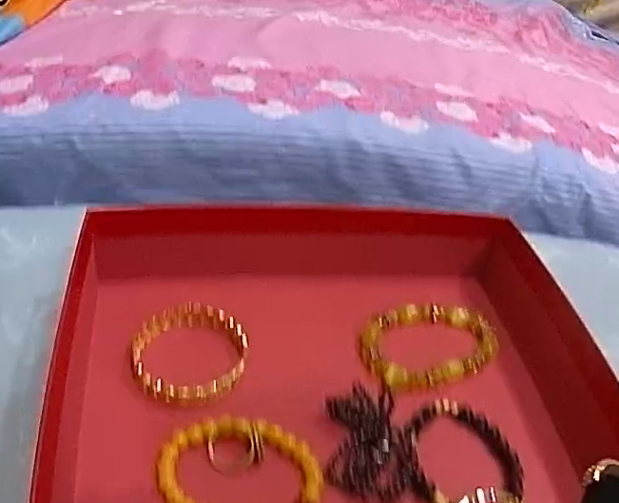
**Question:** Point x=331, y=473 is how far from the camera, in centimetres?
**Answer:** 23.1 cm, roughly.

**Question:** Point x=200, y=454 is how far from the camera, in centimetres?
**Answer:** 23.3 cm, roughly.

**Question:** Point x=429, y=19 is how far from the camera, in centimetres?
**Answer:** 83.2 cm, roughly.

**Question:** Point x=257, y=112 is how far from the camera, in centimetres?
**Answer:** 43.9 cm, roughly.

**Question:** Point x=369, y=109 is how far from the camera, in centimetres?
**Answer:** 47.8 cm, roughly.

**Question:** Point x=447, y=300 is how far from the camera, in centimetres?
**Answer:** 33.9 cm, roughly.

